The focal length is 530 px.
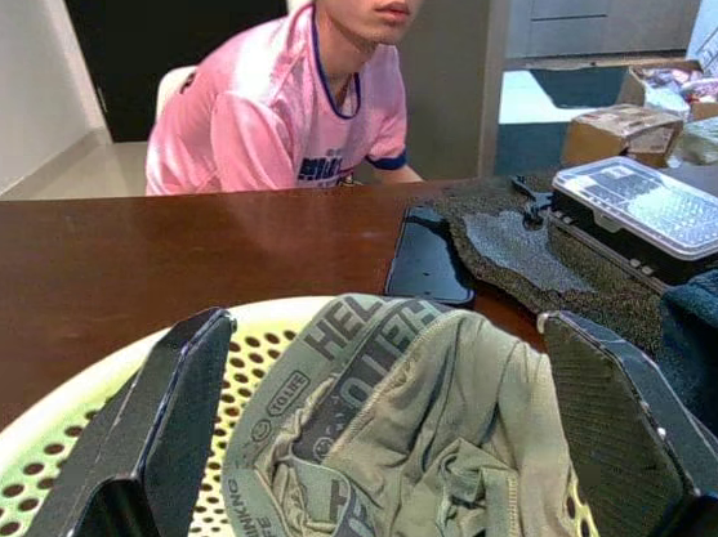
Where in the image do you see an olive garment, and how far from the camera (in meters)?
(419, 426), 0.312 meters

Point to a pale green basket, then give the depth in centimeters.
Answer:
(18, 465), 24.4 centimeters

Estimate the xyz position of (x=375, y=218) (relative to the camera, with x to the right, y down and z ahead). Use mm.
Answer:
(19, -58, 612)

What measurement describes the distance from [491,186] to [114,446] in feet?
1.958

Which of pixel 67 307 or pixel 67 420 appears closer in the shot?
pixel 67 420

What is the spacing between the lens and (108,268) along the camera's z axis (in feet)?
1.810

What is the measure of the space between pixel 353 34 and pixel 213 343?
2.302 feet

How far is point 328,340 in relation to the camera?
323 millimetres

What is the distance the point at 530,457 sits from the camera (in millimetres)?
256

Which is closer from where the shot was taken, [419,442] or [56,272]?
[419,442]

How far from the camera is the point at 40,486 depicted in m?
0.251

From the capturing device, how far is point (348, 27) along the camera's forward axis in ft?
2.311

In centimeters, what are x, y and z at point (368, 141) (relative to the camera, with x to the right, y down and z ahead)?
(1.6, -23.3, 97.2)

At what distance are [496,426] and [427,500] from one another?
5.6 centimetres

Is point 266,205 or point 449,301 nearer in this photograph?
point 449,301

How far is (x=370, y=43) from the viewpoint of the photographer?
732mm

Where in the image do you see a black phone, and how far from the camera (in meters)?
(429, 256), 0.521 meters

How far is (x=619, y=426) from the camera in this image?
0.264ft

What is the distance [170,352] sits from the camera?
0.087 metres

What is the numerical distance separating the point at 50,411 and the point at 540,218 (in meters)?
0.457
